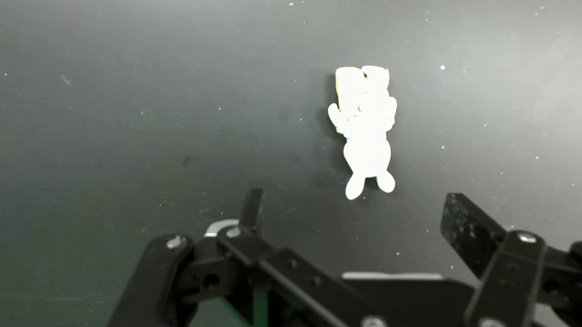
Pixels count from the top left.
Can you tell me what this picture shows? A pale, overexposed figure-shaped object lies on a dark, speckled surface, with black gripper parts along the bottom of the view.
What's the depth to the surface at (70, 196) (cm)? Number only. 29.7
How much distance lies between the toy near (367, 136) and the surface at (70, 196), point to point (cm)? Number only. 26.2
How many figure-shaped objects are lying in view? Just one
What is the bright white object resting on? It is resting on a dark, flat surface dotted with small pale specks.
